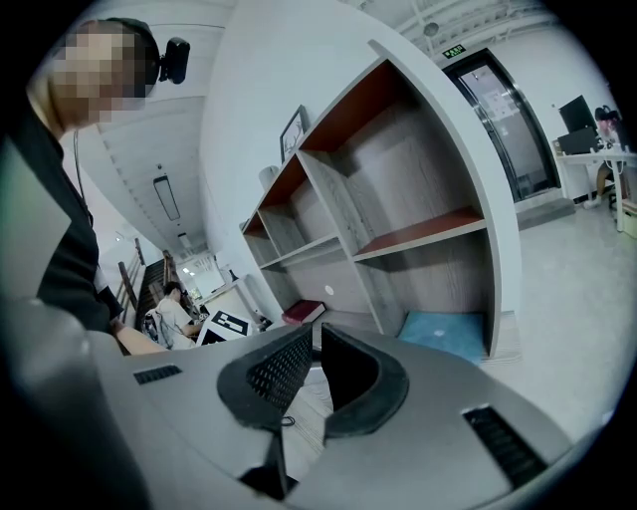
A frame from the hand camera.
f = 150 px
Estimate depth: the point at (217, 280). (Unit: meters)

4.137

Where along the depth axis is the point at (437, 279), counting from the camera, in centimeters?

32.4

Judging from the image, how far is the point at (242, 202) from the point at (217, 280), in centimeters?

431.6

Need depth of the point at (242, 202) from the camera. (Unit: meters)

0.949

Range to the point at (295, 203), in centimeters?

58.1

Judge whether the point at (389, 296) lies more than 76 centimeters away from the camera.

No

